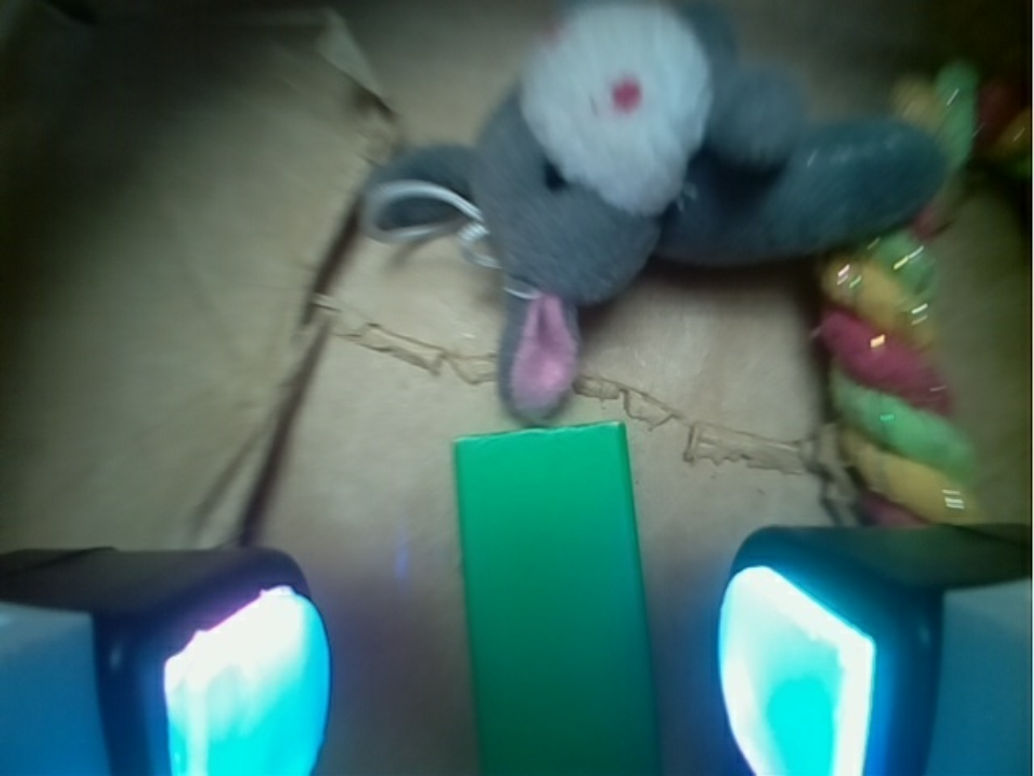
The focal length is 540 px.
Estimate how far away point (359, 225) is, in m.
0.109
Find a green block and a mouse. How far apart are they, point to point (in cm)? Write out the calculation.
Green block: pixel (558, 598), depth ≈ 8.5 cm
Mouse: pixel (647, 164), depth ≈ 6.8 cm
Gap in the image plane ≈ 6.3 cm
Depth gap = 8.5 − 6.8 = 1.7 cm
Total distance = √(gap in the image plane² + depth gap²) = √(6.3² + 1.7²) = 6.5 cm
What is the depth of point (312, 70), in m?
0.111
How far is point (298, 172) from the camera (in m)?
0.109
